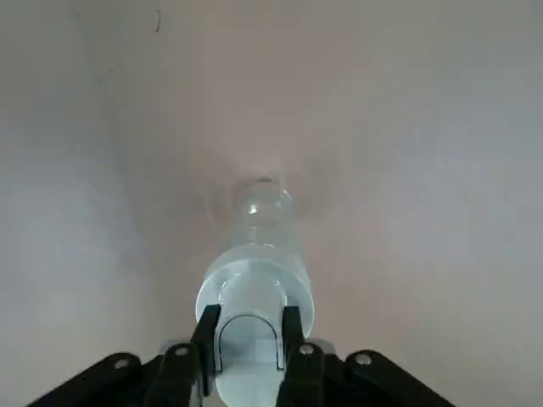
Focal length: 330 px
Seen from the camera, point <501, 83> lies further off than the condiment bottle at <253, 253> by about 173 mm.
The distance between the lens and point <322, 159> is 361 mm.
From point <386, 15> to the condiment bottle at <253, 253> it is 295 mm.
The depth of point <386, 15> is 326 mm.
Relative to the camera, point <212, 393> is deeper than point <235, 71> by 72 mm.
As the crow flies, point <322, 159> to point <500, 76> is 201 mm.
